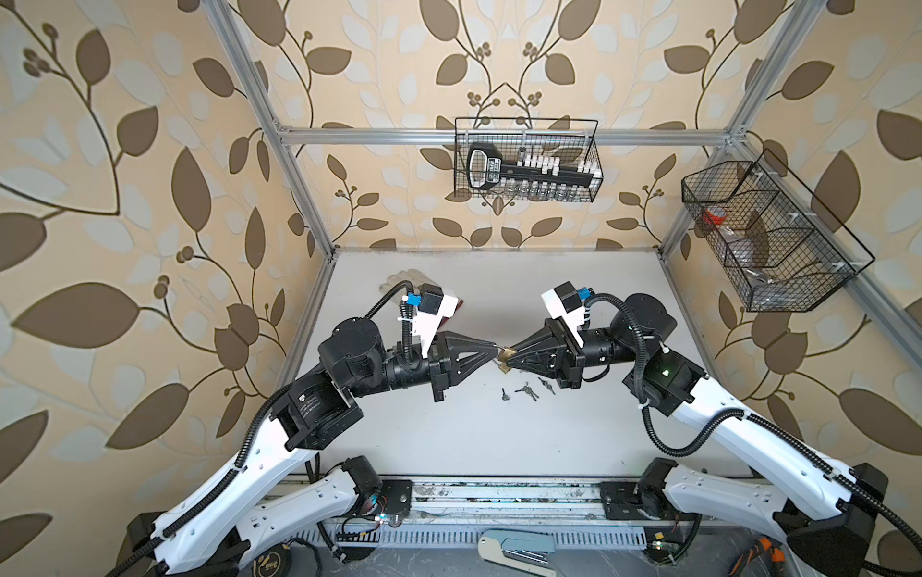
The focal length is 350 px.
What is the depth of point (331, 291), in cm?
114.1
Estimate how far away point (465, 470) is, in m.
0.798
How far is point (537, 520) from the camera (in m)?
0.732
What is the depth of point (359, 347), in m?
0.406
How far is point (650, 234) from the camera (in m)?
1.224
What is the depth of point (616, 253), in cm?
121.9
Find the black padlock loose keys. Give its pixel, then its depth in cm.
(528, 390), 90.8 cm
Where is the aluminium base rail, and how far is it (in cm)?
(448, 514), 73.9 cm
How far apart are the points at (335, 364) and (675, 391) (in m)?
0.436
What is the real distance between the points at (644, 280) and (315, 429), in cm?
108.5
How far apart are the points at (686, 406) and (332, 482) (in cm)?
58.1
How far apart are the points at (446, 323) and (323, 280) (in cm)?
48.5
